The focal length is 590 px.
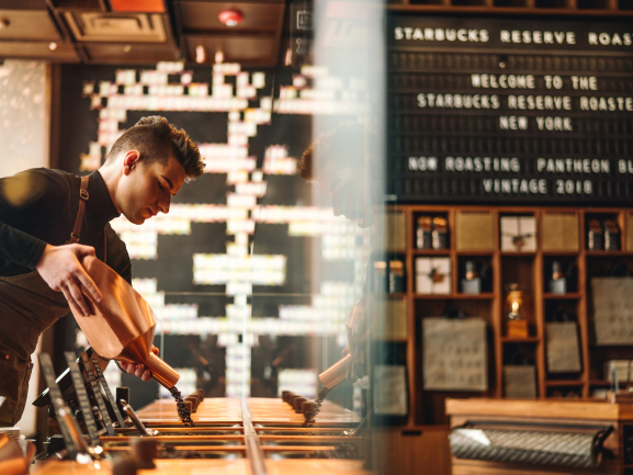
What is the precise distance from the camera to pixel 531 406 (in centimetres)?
221

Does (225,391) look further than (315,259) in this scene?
Yes

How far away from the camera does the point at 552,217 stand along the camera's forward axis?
10.8ft

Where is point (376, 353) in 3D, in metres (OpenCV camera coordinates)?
(0.04, 0.08, 0.41)

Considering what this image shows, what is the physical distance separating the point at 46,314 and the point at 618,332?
9.76ft

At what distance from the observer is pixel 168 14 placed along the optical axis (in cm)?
325

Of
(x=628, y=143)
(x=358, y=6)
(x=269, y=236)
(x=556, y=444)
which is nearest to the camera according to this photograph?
(x=358, y=6)

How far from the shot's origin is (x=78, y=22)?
330cm

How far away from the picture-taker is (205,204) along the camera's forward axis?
3.80 m

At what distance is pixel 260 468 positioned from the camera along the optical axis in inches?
22.6

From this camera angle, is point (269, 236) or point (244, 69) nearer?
point (269, 236)

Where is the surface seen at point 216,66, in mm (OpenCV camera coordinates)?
(-664, -1138, 3955)

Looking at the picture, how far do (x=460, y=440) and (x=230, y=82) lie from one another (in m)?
2.71

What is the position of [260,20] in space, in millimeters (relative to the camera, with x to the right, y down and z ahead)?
(-336, -1306, 3573)

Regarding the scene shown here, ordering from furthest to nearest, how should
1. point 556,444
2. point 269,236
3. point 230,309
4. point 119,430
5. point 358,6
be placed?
point 230,309 > point 556,444 > point 269,236 > point 119,430 > point 358,6

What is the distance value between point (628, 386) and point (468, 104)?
67.6 inches

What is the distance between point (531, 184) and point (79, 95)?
2.85 m

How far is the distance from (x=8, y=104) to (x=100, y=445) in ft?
12.2

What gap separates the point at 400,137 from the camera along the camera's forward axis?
120 inches

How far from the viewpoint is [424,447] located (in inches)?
126

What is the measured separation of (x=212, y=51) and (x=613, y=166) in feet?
8.17

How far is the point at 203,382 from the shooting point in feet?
10.7

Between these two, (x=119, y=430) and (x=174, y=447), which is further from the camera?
(x=119, y=430)
